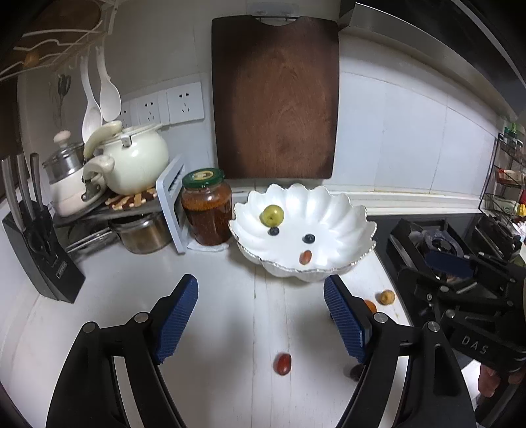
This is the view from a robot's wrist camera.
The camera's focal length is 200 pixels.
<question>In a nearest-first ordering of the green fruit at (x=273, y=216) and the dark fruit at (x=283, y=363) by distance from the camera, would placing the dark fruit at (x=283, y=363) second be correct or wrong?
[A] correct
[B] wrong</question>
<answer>[B] wrong</answer>
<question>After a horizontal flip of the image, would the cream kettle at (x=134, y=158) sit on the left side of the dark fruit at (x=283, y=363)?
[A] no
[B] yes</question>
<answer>[A] no</answer>
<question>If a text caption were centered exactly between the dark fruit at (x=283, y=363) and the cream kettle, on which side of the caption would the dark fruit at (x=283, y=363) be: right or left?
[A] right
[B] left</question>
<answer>[A] right</answer>
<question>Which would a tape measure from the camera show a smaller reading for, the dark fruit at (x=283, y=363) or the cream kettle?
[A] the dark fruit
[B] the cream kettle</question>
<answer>[A] the dark fruit</answer>
